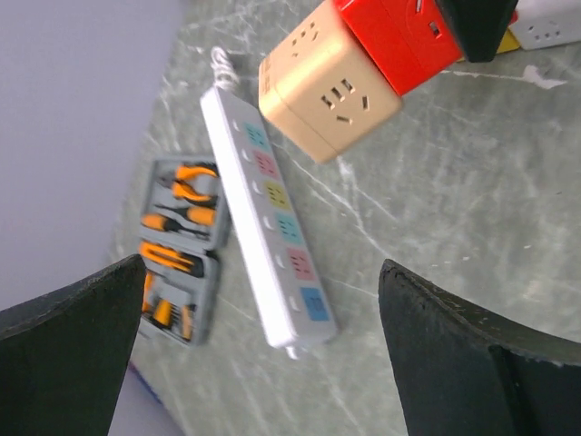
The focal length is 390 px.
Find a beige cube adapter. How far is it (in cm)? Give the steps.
Location: (328, 95)
Edge pixels: (284, 40), (358, 139)
Size in the image = √((358 − 284)² + (139 − 40)²) = 124 px
Real size ≈ 6.8 cm
Distance = focal length × real size / size in the image = 390 × 6.8 / 124 = 21.4 cm
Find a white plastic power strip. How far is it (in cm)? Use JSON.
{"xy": [293, 306], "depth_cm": 34.7}
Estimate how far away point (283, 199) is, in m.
0.44
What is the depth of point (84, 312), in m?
0.10
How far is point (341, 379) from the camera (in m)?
0.38
